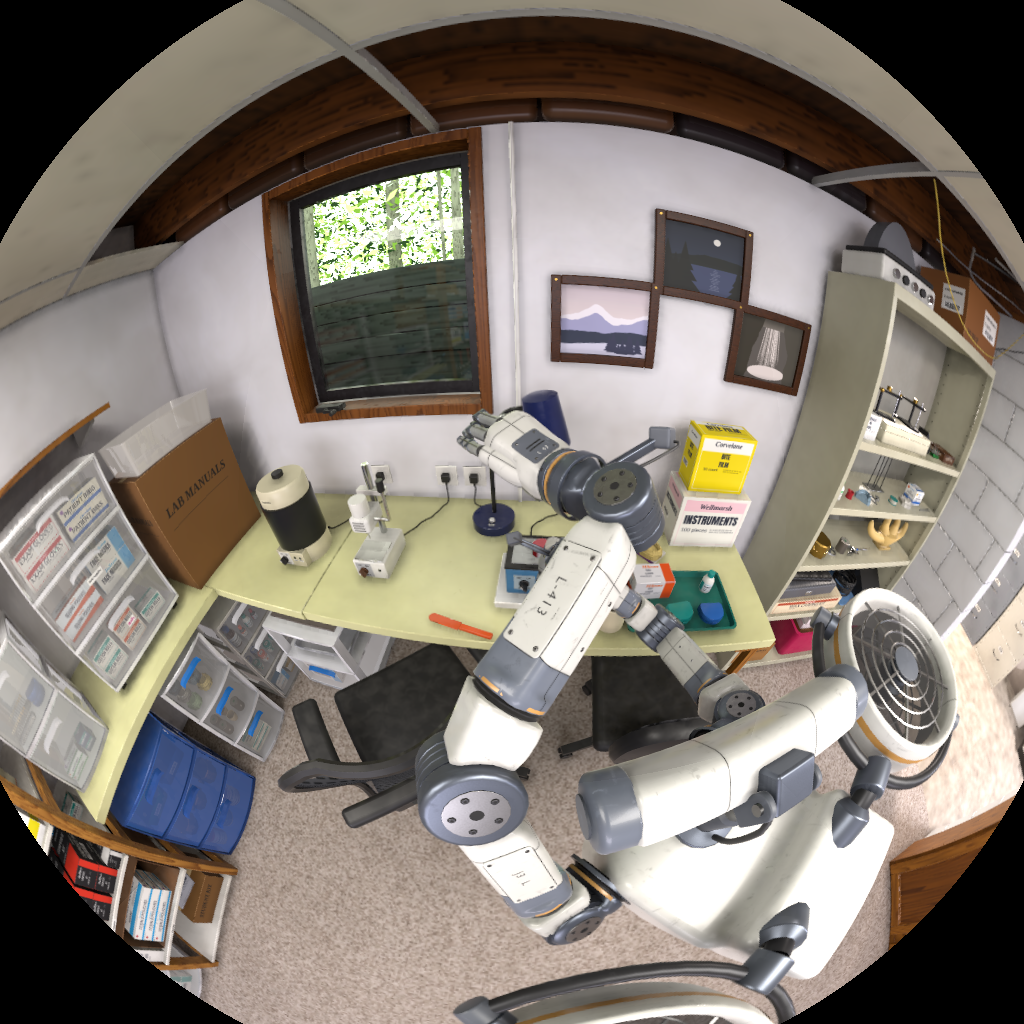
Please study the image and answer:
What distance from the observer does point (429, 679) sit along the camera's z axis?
3.423 feet

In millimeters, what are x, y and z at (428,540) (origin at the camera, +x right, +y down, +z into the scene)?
(-287, 98, 1174)

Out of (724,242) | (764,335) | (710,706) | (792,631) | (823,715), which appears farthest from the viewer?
(792,631)

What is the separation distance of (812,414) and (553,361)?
0.947 meters

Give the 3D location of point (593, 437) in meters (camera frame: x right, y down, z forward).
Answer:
(0.280, -0.256, 1.157)

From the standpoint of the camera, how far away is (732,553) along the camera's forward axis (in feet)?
3.487

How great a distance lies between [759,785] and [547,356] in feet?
3.598

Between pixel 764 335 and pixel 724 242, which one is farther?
pixel 764 335

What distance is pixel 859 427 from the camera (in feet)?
2.108

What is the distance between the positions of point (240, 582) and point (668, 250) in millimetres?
1791

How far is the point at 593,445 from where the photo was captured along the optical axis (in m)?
1.175

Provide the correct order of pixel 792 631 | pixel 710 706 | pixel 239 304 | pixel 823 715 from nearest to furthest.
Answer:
pixel 823 715
pixel 710 706
pixel 239 304
pixel 792 631

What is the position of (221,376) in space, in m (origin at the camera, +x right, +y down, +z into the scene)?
(-1.312, -0.612, 1.104)

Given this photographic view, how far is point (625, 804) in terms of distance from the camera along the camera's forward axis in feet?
0.535

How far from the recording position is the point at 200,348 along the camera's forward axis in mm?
1014

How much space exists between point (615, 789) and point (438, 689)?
97.6cm

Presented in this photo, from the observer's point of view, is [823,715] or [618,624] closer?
[823,715]

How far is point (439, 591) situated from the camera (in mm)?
993

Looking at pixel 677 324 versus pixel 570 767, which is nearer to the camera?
pixel 677 324

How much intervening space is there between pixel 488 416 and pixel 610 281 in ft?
2.484

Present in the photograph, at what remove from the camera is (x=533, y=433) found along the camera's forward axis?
1.163 feet

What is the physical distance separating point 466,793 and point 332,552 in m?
1.131

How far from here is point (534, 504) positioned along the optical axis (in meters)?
1.325
